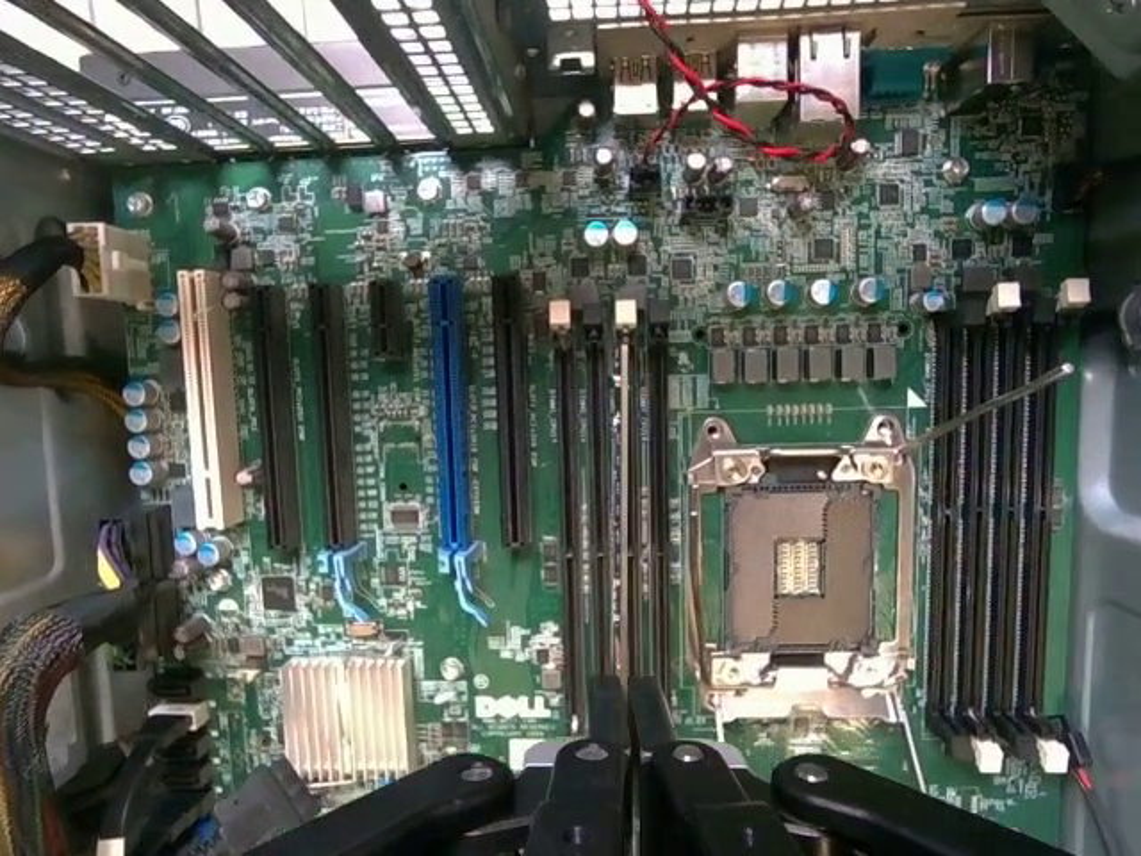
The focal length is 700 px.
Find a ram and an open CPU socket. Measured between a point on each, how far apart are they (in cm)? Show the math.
Ram: at (624, 516), depth ≈ 23.9 cm
Open CPU socket: at (797, 562), depth ≈ 23.9 cm
Gap across the image ≈ 6.1 cm
Depth gap = 23.9 − 23.9 = 0.0 cm
Total distance = √(gap across the image² + depth gap²) = √(6.1² + 0.0²) = 6.1 cm
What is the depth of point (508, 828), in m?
0.09
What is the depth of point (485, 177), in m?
0.23
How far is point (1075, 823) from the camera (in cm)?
23.7
